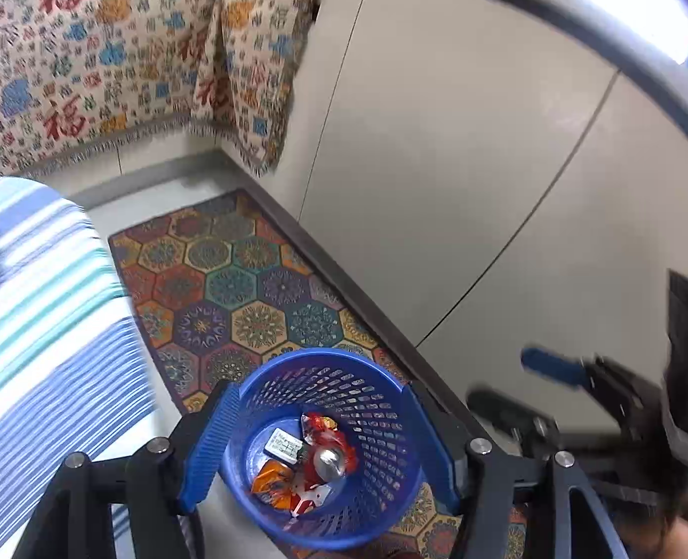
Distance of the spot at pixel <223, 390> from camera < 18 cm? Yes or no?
Yes
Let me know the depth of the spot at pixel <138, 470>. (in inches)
2.1 in
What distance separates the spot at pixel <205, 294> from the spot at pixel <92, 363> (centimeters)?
60.1 cm
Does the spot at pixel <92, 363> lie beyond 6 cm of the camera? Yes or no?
Yes
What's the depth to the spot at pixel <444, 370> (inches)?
23.4 in
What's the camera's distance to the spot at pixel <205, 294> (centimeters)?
67.3 cm
